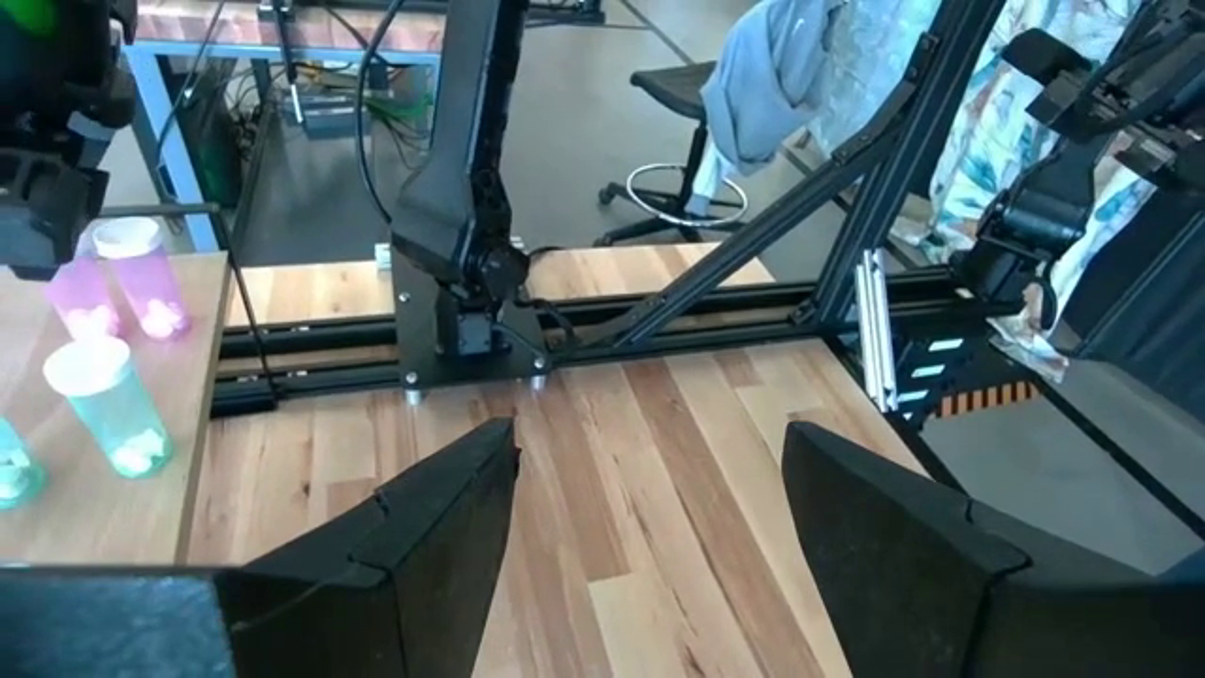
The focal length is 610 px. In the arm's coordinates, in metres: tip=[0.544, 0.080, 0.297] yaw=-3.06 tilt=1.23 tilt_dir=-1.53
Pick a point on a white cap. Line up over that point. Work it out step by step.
White cap: pixel (85, 368)
Where the gripper would land: below the picture
Error right in the picture: about -0.203 m
Error up in the picture: about 0.102 m
Picture right, in the arm's axes = (cos(yaw), sin(yaw)) = (cos(-3.06), sin(-3.06)) = (-0.997, -0.082)
Picture up, in the arm's axes = (-sin(yaw), cos(yaw)) = (0.082, -0.997)
Move = error right * picture right + error up * picture up = -0.203 * (-0.997, -0.082) + 0.102 * (0.082, -0.997) = (0.211, -0.085) m
Goal = tip + move = (0.544, 0.080) + (0.211, -0.085) = (0.755, -0.005) m
Length of the move = sqrt(0.211^2 + (-0.085)^2) = 0.227 m
Already lined up (within 0.02 m)? 0.227 >= 0.02, so no
